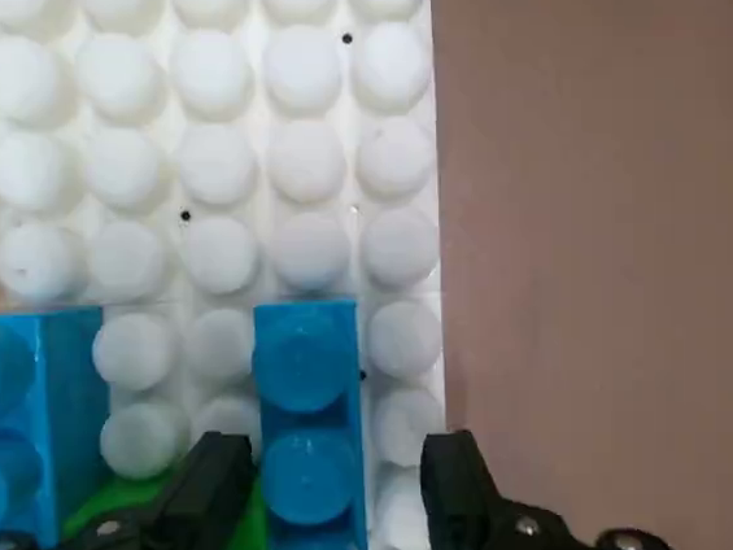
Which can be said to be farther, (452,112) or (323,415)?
(452,112)

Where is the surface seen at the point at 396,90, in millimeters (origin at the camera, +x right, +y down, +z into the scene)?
(10, -63, 172)

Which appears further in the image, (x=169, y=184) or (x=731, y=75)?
(x=731, y=75)

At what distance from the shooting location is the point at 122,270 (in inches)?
6.77

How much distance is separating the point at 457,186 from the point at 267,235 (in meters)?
0.08

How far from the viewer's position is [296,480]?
5.26 inches

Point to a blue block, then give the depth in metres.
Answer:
(305,417), 0.141 metres

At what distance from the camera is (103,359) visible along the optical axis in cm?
17.1

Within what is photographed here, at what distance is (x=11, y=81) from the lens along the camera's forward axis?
171 millimetres

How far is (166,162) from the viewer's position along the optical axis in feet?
0.58

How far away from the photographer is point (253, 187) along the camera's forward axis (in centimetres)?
18.1

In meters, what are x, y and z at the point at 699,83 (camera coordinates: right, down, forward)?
(0.141, -0.081, 0.212)

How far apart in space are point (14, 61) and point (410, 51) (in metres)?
0.13

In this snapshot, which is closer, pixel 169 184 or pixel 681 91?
pixel 169 184

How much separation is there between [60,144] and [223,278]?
73mm

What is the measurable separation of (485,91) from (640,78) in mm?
66

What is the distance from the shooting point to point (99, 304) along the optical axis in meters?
0.18

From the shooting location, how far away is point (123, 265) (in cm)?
17.2
